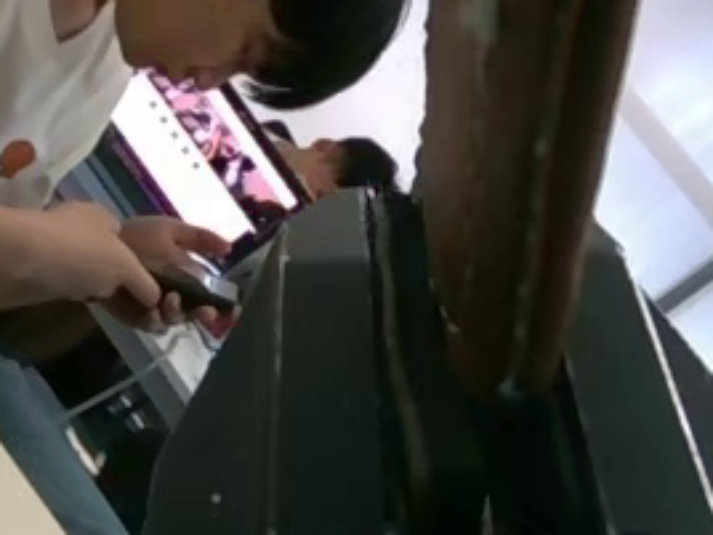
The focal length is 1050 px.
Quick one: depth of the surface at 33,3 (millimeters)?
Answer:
approx. 884 millimeters
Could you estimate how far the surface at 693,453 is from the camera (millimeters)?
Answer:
approx. 62 millimeters
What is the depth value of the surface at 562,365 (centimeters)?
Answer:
approx. 6.5 centimeters
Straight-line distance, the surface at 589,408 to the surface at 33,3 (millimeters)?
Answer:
approx. 902 millimeters
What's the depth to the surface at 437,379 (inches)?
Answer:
approx. 2.6 inches
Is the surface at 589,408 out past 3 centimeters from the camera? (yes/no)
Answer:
yes
